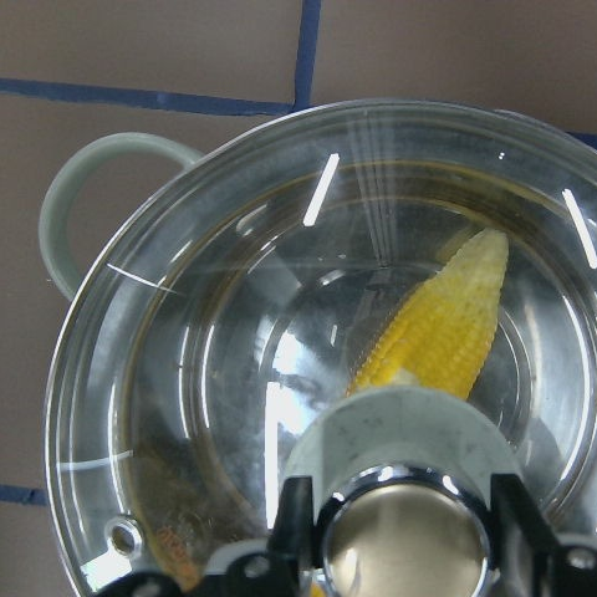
1. Estimate the left/right move needed to align the gripper with the corn located at column 434, row 345.
Roughly 1.9 centimeters right for the corn located at column 434, row 345.
2. Compute the distance along the gripper's forward axis from the finger tips to the corn located at column 434, row 345.
Approximately 7.8 centimeters.
